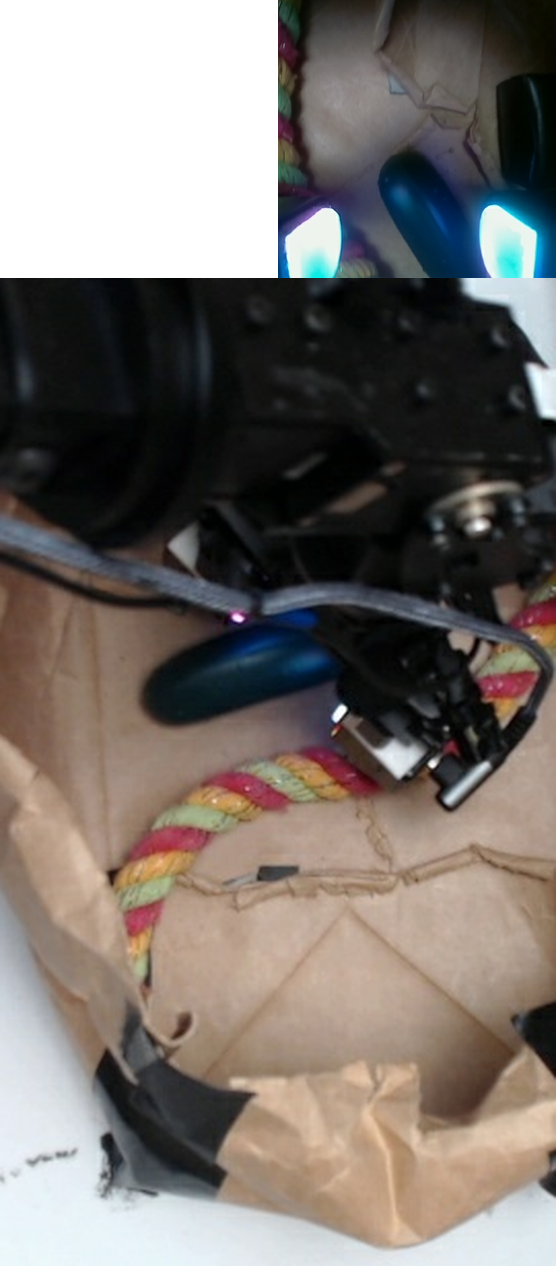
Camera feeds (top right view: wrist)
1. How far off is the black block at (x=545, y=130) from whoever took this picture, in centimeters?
Approximately 6.7cm.
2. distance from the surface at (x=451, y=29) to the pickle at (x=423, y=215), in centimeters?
Approximately 7.4cm.
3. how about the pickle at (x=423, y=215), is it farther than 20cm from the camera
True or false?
False.
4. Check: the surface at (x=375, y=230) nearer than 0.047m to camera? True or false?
False.
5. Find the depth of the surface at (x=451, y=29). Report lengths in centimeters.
Approximately 7.9cm.
